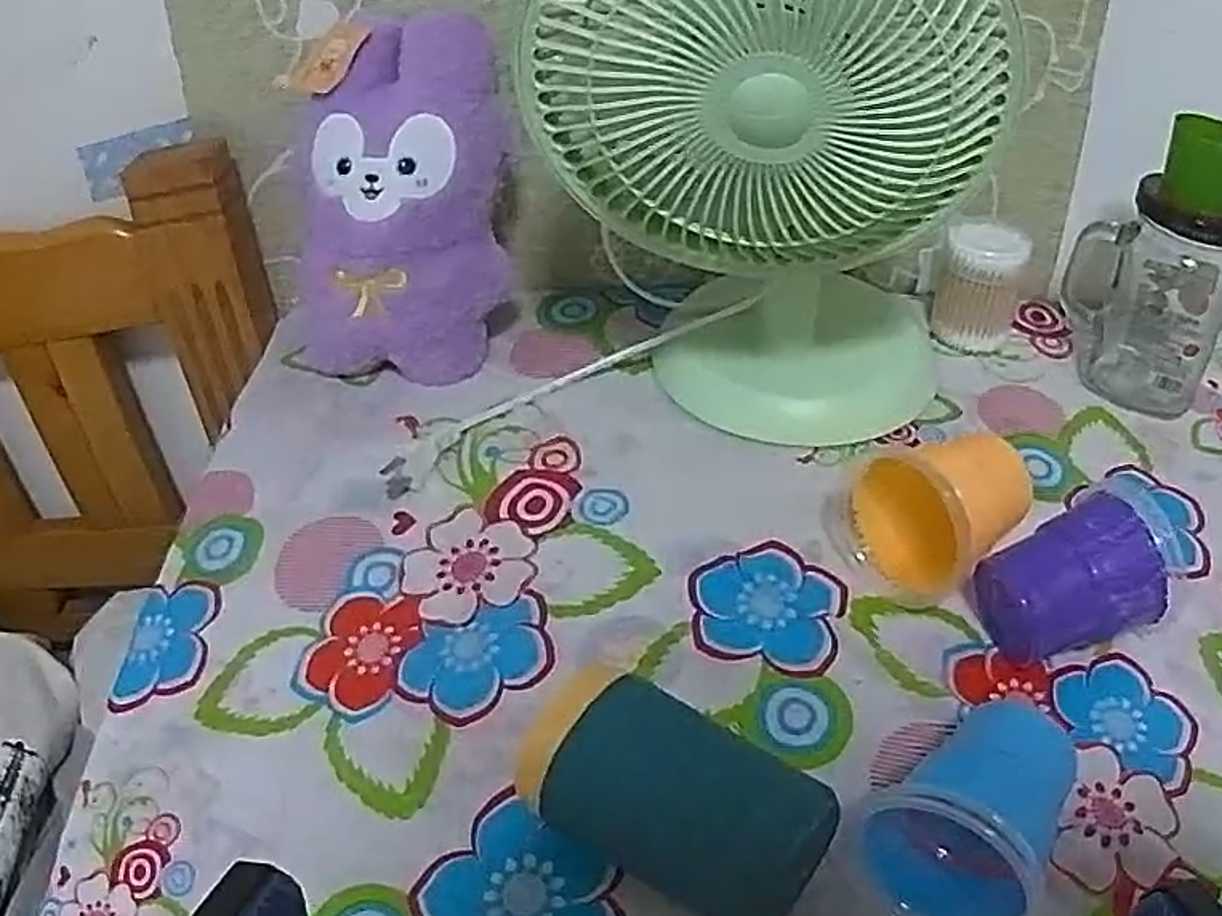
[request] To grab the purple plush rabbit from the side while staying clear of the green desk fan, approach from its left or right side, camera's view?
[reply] Left
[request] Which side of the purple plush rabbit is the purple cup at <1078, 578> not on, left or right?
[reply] Left
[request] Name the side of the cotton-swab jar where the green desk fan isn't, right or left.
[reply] Right
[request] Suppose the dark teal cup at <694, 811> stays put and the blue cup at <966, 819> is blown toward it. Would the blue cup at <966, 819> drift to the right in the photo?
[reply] No
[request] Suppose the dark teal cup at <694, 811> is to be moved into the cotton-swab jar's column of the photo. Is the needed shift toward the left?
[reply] No
